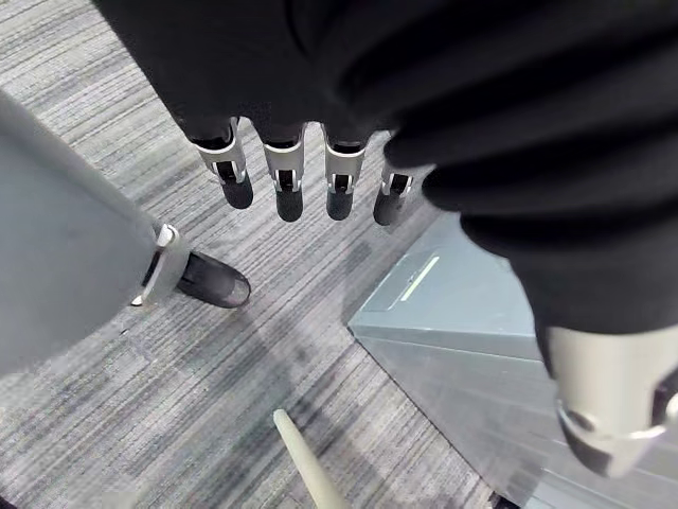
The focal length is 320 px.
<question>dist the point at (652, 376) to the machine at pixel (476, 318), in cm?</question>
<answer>22.6 cm.</answer>
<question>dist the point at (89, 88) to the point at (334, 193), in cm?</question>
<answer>62.2 cm.</answer>
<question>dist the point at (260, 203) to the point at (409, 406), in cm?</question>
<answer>46.5 cm.</answer>
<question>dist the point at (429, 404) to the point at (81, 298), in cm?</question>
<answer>58.5 cm.</answer>
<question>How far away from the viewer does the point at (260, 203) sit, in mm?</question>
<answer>571 mm.</answer>
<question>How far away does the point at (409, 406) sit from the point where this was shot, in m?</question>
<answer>0.605 m.</answer>
